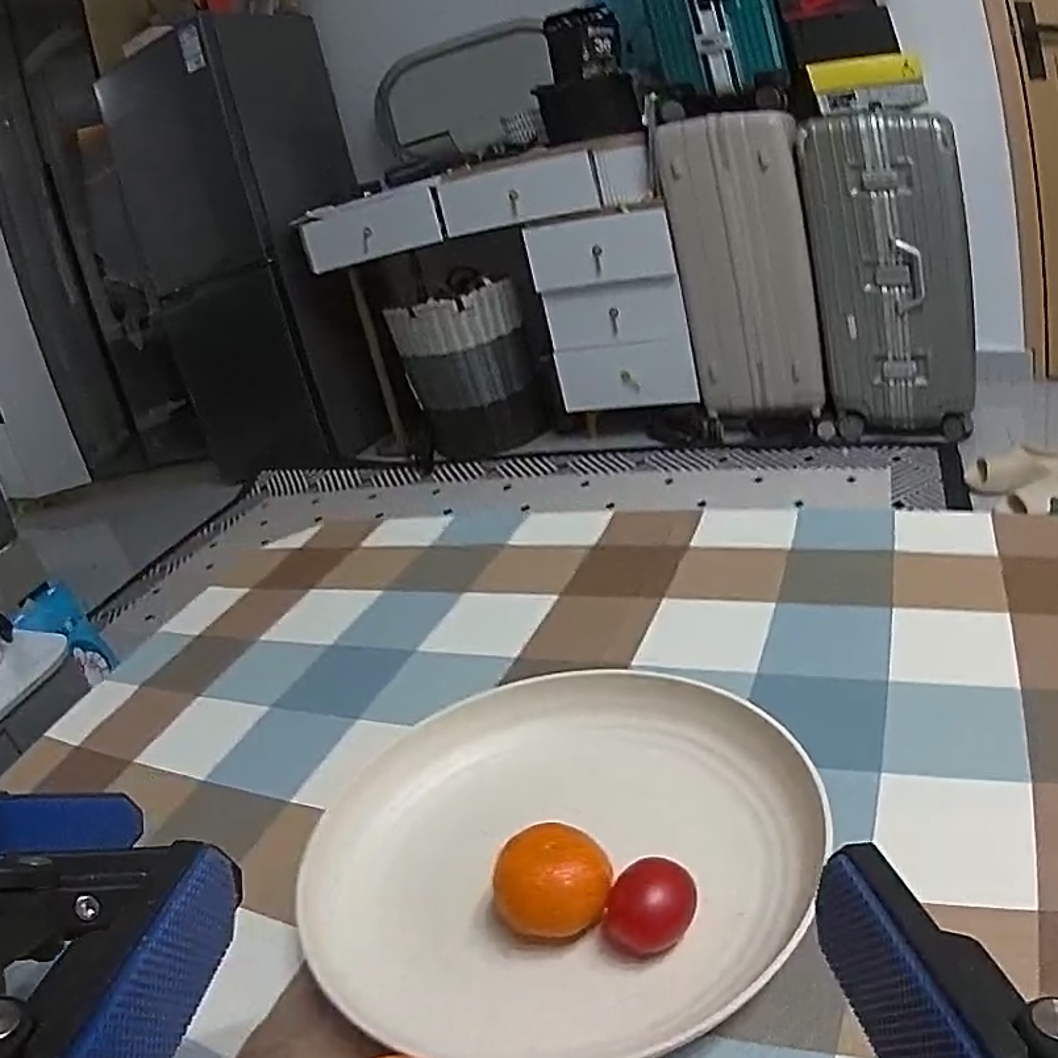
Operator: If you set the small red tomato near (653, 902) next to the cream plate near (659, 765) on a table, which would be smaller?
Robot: the small red tomato
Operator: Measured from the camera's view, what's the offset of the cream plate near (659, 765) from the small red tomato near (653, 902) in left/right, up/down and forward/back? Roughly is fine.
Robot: right 1 cm, up 3 cm and forward 8 cm
